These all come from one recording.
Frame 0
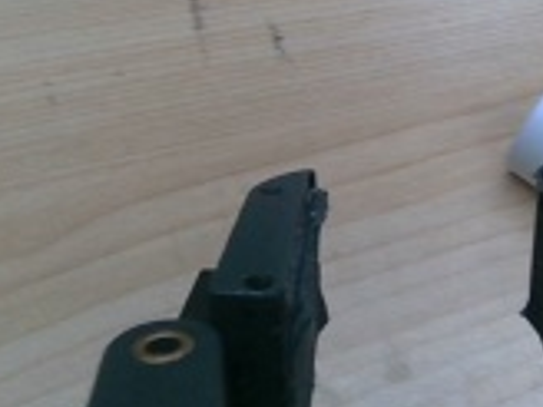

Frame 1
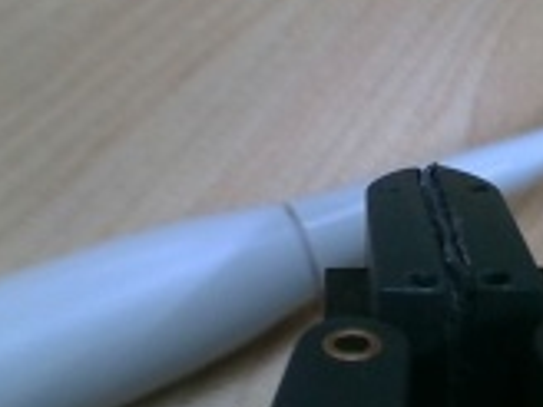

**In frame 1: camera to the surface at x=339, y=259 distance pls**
10.2 cm

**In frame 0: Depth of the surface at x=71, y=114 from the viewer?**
19.5 cm

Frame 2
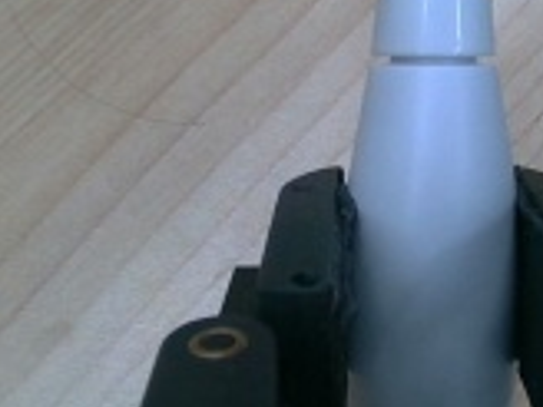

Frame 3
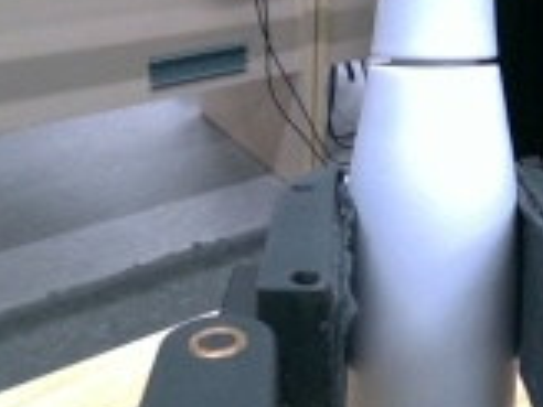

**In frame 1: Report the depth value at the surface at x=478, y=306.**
7.5 cm

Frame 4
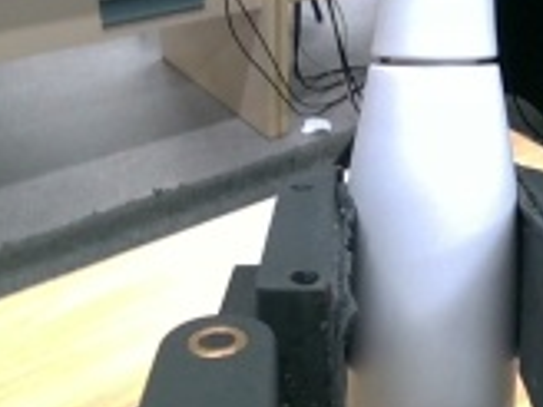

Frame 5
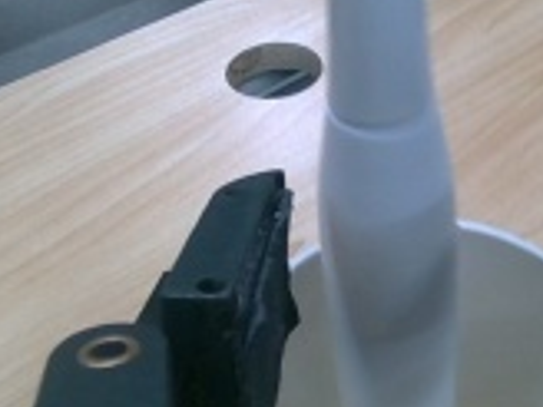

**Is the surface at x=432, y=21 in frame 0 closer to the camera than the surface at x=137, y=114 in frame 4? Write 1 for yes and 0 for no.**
1

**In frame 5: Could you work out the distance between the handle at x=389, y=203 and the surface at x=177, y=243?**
18.7 cm

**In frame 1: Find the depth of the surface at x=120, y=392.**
11.4 cm

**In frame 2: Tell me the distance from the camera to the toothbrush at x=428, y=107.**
9.0 cm

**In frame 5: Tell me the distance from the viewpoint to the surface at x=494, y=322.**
16.5 cm

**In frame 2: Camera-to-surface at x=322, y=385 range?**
7.7 cm

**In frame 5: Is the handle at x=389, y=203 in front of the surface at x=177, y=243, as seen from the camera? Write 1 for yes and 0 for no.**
1

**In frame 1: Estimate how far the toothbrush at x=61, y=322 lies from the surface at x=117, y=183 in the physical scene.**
3.4 cm

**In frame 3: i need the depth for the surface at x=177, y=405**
6.3 cm

